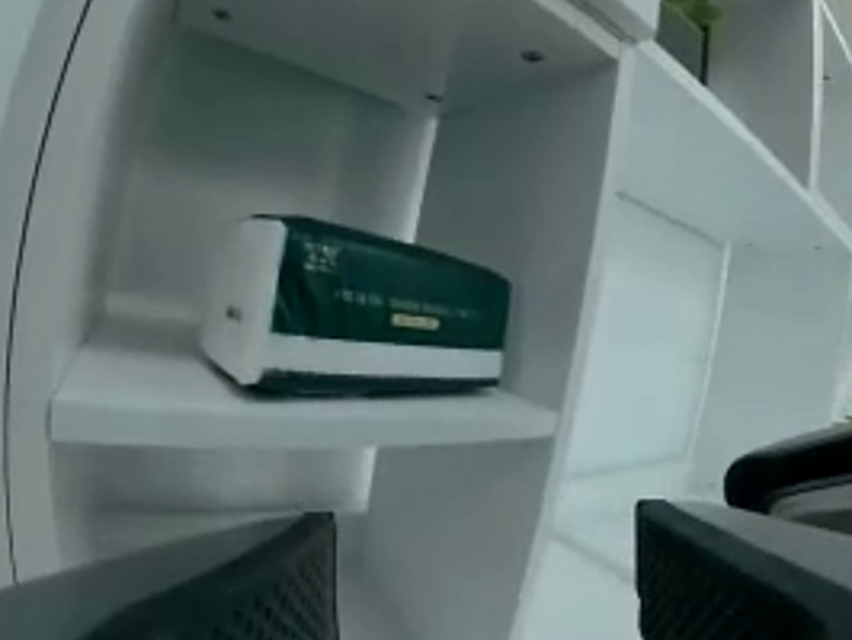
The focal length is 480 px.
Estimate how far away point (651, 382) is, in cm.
79.0
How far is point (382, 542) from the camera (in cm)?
42.7
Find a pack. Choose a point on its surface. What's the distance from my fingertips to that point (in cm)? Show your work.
Where the fingertips would meet: at (508, 507), depth ≈ 11.0 cm
Pack: at (357, 308), depth ≈ 22.6 cm
Forward = object depth - fingertip depth = 22.6 - 11.0 = 11.6 cm
Right of the fingertips ≈ -6.4 cm
Down from the fingertips ≈ -4.2 cm
Straight-line distance = √(forward² + right² + down²) = √(11.6² + (-6.4)² + (-4.2)²) = 13.9 cm
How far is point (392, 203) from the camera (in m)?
0.482
